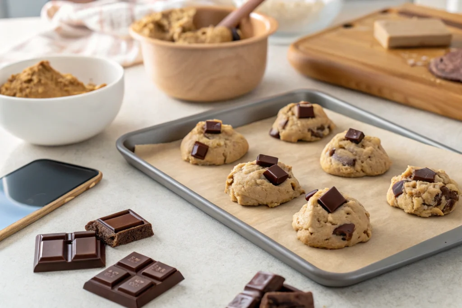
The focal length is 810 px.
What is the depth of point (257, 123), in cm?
85.8
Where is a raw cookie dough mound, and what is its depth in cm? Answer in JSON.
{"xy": [331, 221], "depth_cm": 63.7}
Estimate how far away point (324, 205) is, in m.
0.644
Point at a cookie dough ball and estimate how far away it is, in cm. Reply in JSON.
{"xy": [261, 186], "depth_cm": 69.3}
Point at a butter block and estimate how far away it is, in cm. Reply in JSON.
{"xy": [411, 33], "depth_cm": 99.2}
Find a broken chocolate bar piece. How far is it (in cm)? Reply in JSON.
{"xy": [69, 252], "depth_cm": 63.3}
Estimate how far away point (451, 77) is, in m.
0.881
